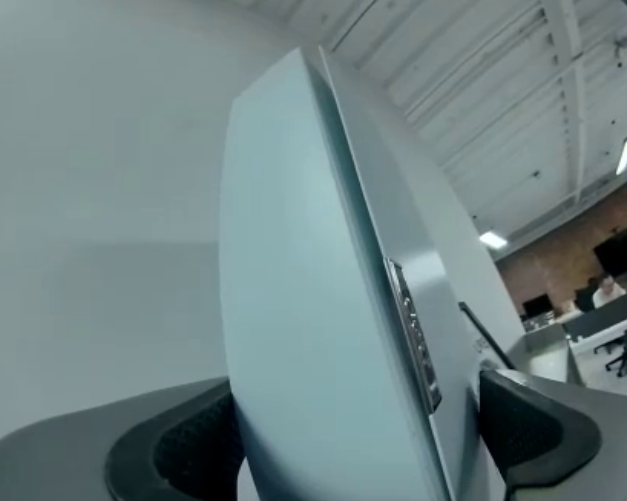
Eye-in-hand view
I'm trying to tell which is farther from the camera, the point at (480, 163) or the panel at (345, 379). point at (480, 163)
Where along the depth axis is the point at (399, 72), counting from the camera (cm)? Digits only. 120.6
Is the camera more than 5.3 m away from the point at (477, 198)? no
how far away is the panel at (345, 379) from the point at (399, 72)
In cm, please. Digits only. 171.6
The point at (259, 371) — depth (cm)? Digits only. 7.3
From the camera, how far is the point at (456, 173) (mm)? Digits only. 2109
